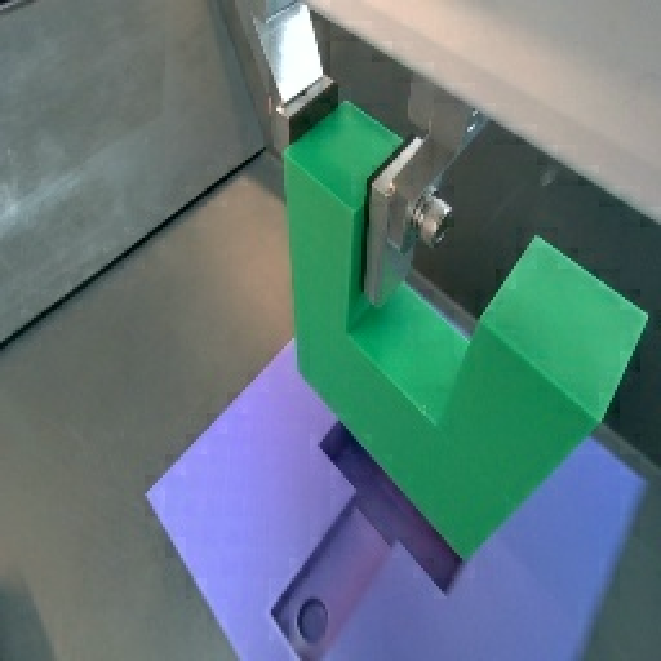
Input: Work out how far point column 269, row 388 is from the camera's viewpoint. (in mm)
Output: About 296 millimeters
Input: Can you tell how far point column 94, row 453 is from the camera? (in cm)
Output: About 33 centimeters
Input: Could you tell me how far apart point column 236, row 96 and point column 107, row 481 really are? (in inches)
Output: About 14 inches
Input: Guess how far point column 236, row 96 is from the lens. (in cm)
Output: About 50 centimeters
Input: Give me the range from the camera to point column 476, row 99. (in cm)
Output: About 7 centimeters
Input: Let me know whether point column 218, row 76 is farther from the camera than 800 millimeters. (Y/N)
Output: N
